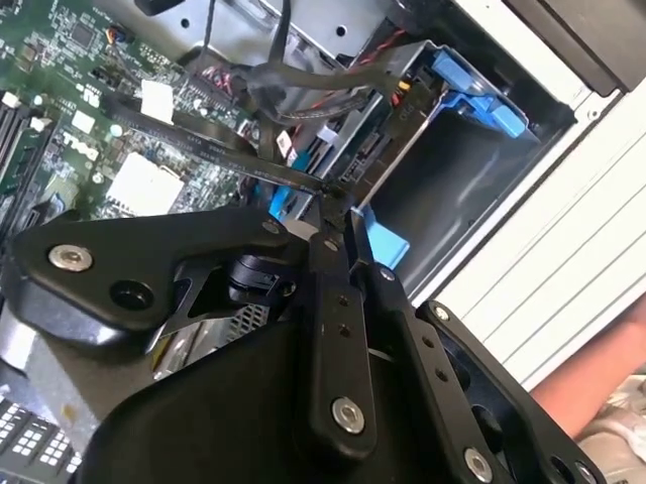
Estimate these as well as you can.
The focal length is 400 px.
Query: Estimate the camera's range to the point at [127, 368].
Result: 68 millimeters
Query: What's the range from the camera to the point at [339, 59]?
Result: 210 millimeters
Query: So how far away from us is the point at [417, 414] in this picture?
Result: 75 millimeters
